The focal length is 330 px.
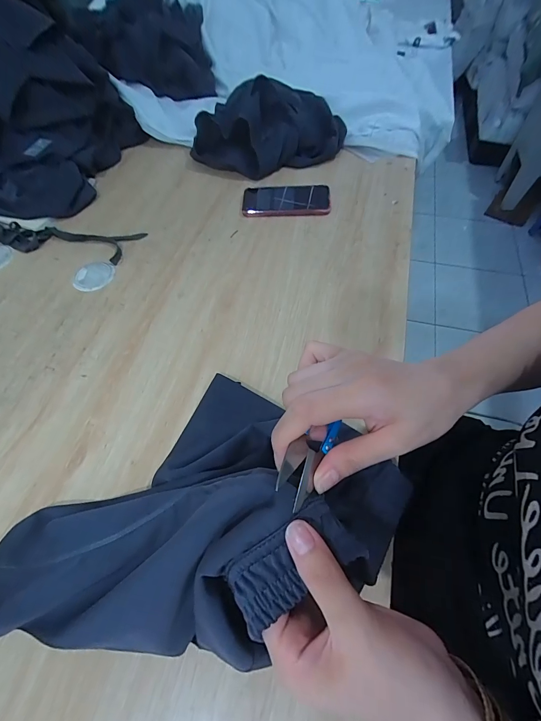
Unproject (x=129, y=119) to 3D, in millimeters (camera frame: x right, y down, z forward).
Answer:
(-315, -539, 743)

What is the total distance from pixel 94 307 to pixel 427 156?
795 mm

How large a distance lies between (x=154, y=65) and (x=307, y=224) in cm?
61.2

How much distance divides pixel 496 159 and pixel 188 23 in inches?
74.81

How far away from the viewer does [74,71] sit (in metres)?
0.648

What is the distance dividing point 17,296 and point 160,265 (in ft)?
0.746

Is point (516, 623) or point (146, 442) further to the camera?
point (146, 442)

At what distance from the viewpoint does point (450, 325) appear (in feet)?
4.710

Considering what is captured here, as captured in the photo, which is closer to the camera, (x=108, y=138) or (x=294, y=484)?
(x=294, y=484)

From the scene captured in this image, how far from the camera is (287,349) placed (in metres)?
0.447

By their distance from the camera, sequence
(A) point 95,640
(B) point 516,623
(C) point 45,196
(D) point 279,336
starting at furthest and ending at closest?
(C) point 45,196 → (D) point 279,336 → (A) point 95,640 → (B) point 516,623

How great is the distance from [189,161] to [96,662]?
821mm

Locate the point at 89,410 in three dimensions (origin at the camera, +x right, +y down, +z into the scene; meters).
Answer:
(-0.225, 0.063, 0.414)

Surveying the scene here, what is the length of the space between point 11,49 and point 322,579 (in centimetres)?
90.1

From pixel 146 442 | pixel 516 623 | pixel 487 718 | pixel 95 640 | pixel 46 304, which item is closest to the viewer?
pixel 487 718

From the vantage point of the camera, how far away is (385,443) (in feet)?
0.644

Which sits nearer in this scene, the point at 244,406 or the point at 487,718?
the point at 487,718

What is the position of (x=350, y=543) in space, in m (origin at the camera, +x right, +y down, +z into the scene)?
(0.045, 0.104, 0.188)

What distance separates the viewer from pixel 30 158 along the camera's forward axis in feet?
1.998

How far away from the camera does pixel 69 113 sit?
646 millimetres

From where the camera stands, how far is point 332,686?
0.154m

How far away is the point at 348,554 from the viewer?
182mm

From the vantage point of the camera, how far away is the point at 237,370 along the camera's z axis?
1.434 feet
